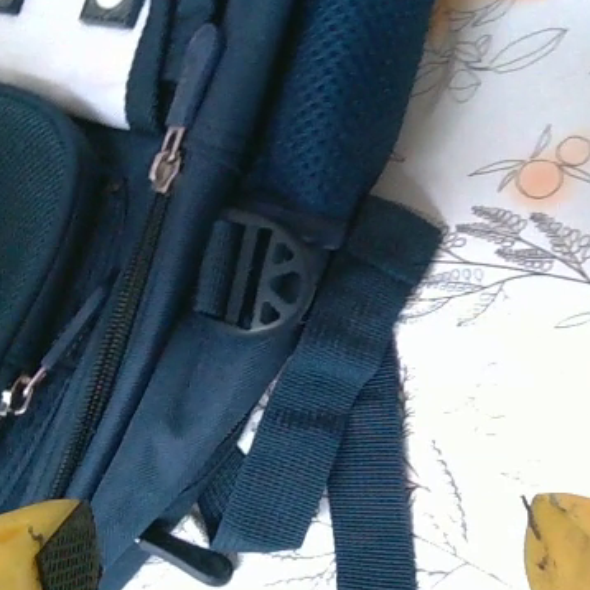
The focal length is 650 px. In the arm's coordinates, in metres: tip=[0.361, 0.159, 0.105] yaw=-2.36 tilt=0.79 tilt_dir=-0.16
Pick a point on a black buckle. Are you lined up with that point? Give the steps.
Black buckle: at (264, 269)
Where the gripper would land if it went straight down: (482, 465)
Offset right in the image: about -0.039 m
Offset up in the image: about 0.050 m
Image right, in the arm's axes = (cos(yaw), sin(yaw)) = (cos(-2.36), sin(-2.36)) = (-0.710, -0.704)
Image up, in the arm's axes = (-sin(yaw), cos(yaw)) = (0.704, -0.710)
Move = offset right * image right + offset up * image up = -0.039 * (-0.710, -0.704) + 0.050 * (0.704, -0.710) = (0.063, -0.008) m
New position = tip + move = (0.361, 0.159) + (0.063, -0.008) = (0.424, 0.151) m
Distance to move = sqrt(0.063^2 + (-0.008)^2) = 0.064 m
Lined up (within 0.02 m)? 0.064 >= 0.02, so no
